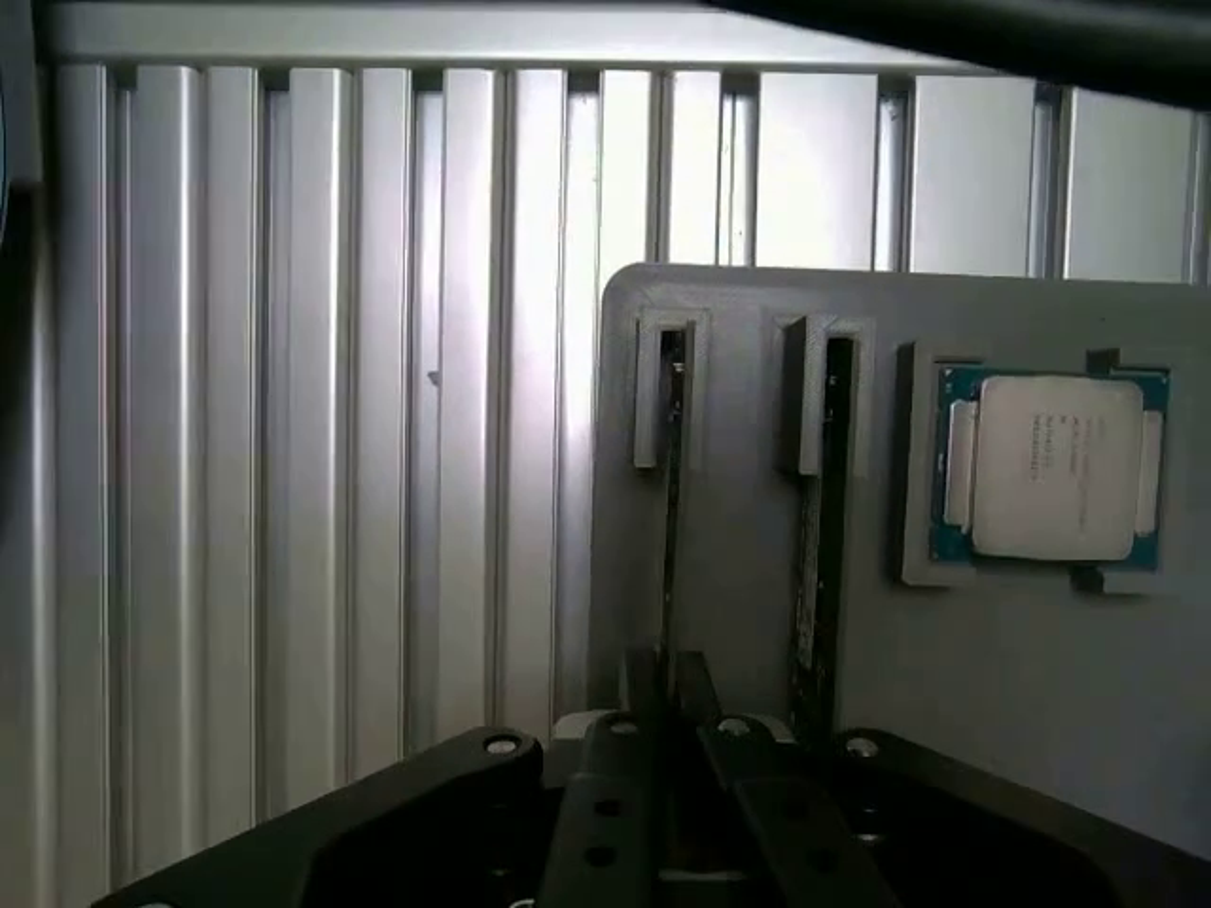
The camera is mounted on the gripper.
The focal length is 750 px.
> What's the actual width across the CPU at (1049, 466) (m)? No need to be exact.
roughly 0.05 m
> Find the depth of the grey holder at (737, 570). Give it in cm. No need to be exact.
Roughly 18 cm from the viewpoint.
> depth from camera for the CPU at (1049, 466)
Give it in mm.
The CPU at (1049, 466) sits about 168 mm away.
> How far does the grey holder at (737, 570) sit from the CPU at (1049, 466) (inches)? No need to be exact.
approx 3 in
